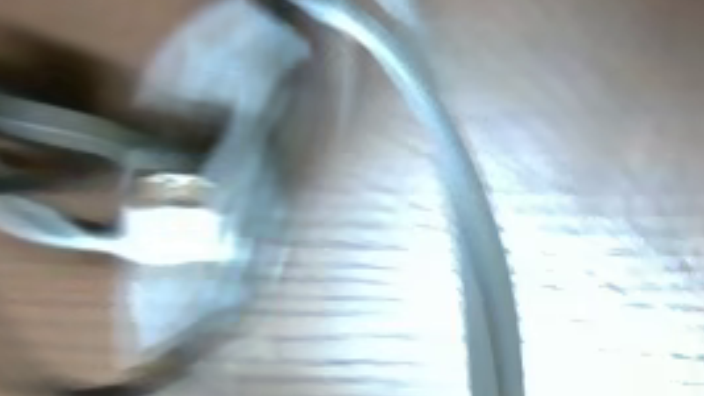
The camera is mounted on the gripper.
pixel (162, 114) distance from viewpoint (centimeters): 15.7
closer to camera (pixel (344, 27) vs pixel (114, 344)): pixel (344, 27)
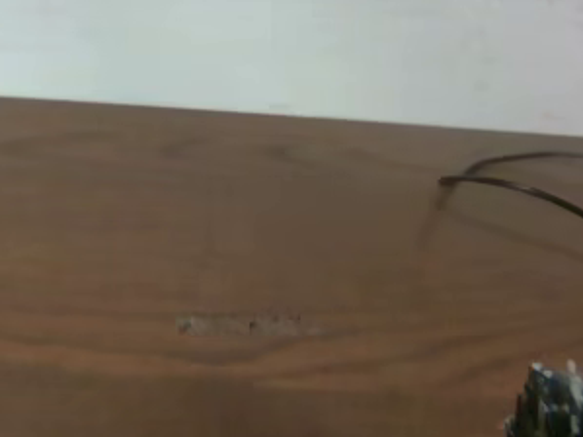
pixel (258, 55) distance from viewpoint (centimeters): 59.3
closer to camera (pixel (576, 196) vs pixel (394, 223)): pixel (394, 223)
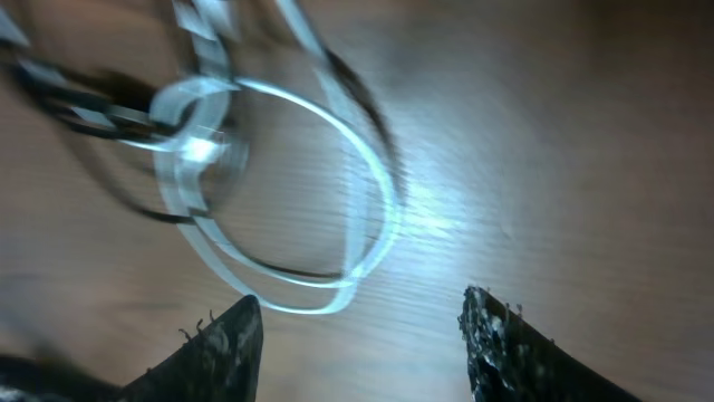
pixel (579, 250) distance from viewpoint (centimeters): 14.2
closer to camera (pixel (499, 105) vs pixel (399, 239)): pixel (499, 105)
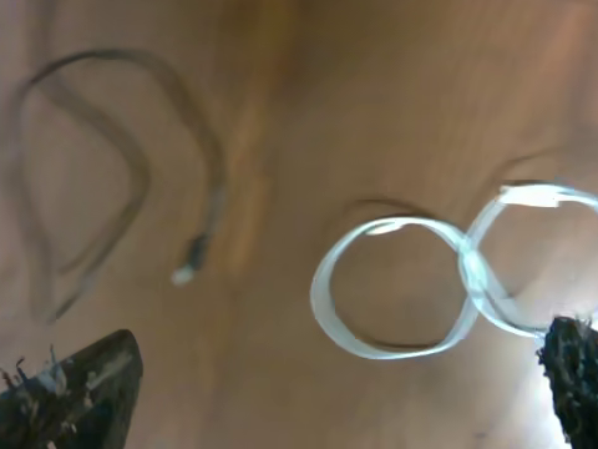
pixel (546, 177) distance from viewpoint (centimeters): 26.0
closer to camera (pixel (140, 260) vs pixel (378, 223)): pixel (378, 223)
